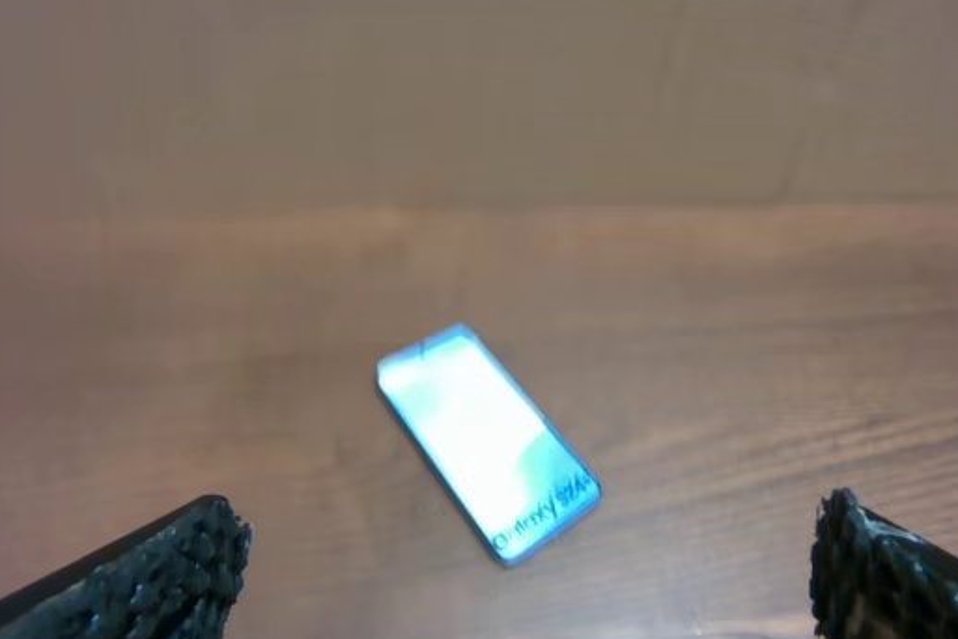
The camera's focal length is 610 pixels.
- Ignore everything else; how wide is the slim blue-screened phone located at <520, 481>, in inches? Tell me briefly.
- It's about 2.9 inches across.
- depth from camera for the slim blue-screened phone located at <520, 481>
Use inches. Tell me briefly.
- The depth is 14.4 inches.
